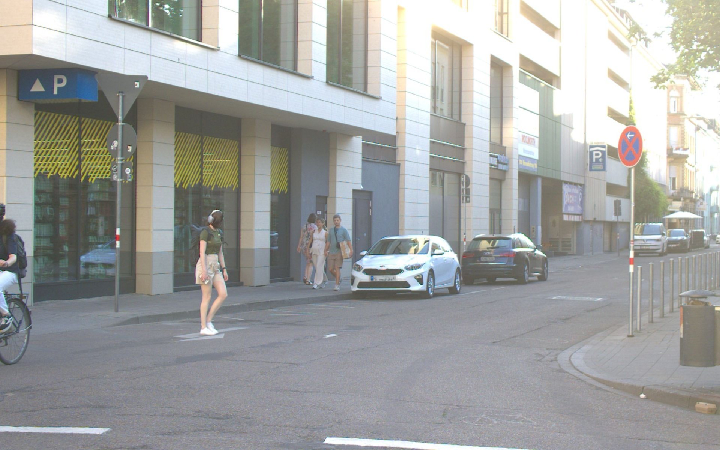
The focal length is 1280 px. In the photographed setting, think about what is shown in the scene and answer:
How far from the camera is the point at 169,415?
10173mm

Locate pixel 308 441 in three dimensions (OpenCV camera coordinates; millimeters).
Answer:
(-349, 1569, 9160)

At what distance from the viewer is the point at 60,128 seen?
22225mm

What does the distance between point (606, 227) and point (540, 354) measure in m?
60.4

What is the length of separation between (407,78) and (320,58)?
1104cm

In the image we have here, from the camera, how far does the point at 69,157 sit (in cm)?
2249

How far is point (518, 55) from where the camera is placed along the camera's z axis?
5255 centimetres

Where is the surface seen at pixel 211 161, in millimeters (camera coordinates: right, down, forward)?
(-3146, -1253, 27700)

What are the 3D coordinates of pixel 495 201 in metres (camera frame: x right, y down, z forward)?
(5.23, -0.72, 48.94)

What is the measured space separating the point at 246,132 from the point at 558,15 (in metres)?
35.7

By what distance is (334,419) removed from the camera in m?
10.4

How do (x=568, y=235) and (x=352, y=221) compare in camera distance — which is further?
(x=568, y=235)

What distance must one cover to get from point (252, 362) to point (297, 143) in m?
18.1

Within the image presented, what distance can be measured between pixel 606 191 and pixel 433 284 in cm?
4832

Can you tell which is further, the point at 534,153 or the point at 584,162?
the point at 584,162

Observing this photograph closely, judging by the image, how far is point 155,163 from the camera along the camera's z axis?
82.2ft

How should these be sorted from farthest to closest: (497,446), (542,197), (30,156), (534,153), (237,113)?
(542,197) > (534,153) > (237,113) > (30,156) > (497,446)

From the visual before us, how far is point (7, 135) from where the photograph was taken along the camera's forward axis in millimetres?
20501

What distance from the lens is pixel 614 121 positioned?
3034 inches

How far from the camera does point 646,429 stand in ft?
34.6

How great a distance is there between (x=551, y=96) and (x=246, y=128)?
33.0 m

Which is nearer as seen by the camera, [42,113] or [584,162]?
[42,113]

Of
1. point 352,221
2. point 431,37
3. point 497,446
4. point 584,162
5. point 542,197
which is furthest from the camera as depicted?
point 584,162
